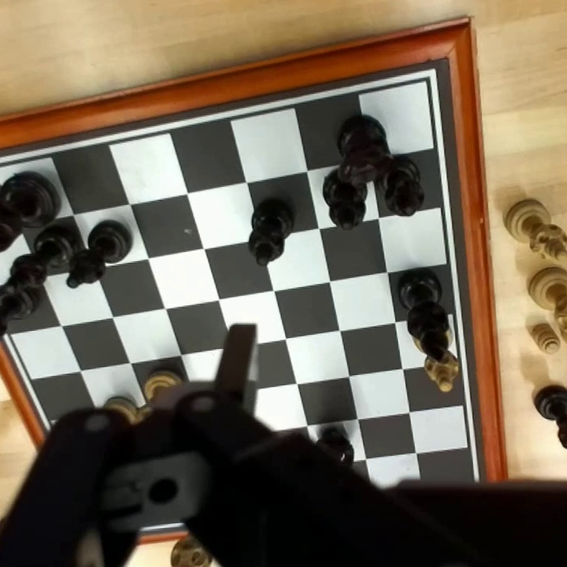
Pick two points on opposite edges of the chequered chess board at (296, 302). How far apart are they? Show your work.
True size: about 33.5 cm
Edge pixels: (12, 358), (464, 269)
Apparent size = sqrt((464 - 12)^2 + (358 - 269)^2) = 461 px
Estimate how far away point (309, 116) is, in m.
0.351
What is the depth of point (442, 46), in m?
0.333
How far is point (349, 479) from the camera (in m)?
0.086
